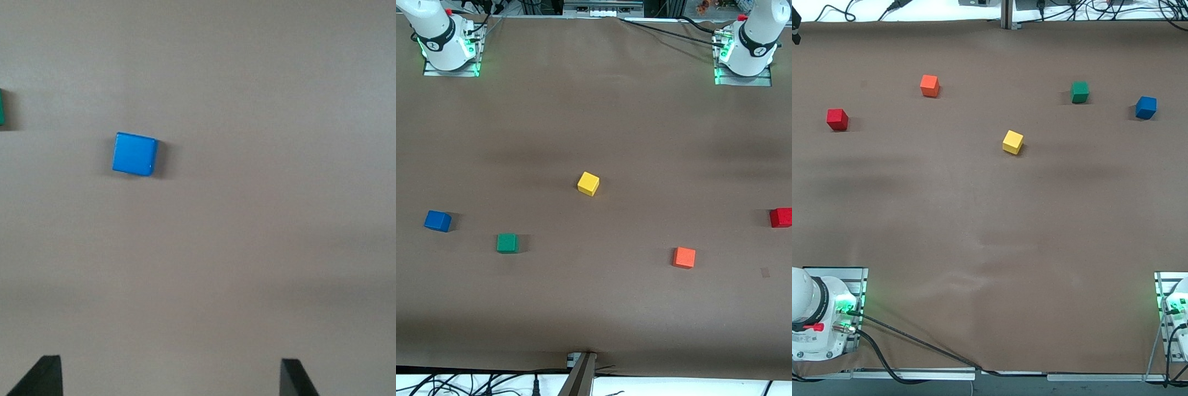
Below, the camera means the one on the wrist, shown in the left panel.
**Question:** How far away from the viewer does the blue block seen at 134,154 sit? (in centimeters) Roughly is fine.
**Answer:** 48 cm

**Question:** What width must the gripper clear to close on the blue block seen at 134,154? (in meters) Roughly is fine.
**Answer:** 0.06 m

